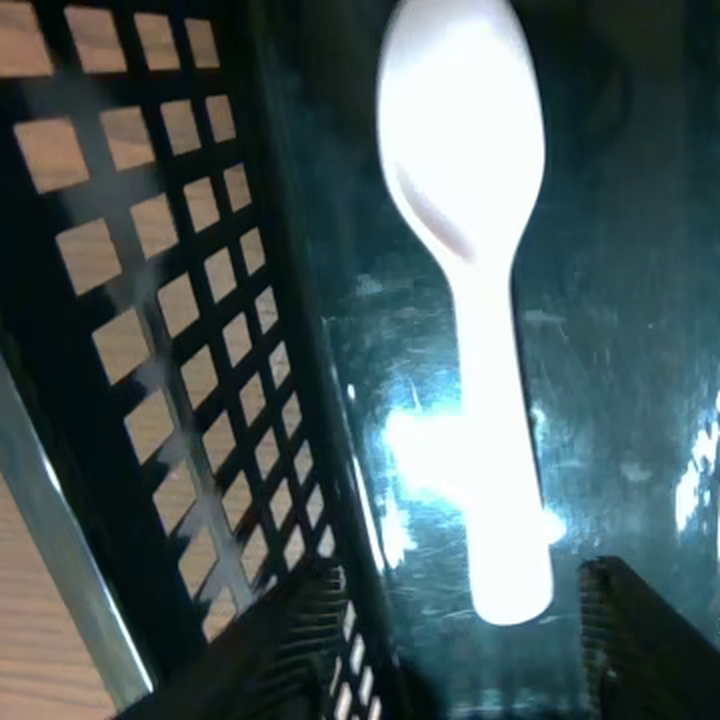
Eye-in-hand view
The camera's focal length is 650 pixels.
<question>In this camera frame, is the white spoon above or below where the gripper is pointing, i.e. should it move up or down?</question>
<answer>up</answer>
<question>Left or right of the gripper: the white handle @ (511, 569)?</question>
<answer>right</answer>
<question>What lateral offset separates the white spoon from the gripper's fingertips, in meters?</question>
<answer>right by 0.002</answer>
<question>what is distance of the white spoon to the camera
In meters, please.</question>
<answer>0.128</answer>
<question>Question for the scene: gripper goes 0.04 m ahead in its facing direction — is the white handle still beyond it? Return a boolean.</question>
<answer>true</answer>
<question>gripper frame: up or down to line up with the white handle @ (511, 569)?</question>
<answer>down</answer>
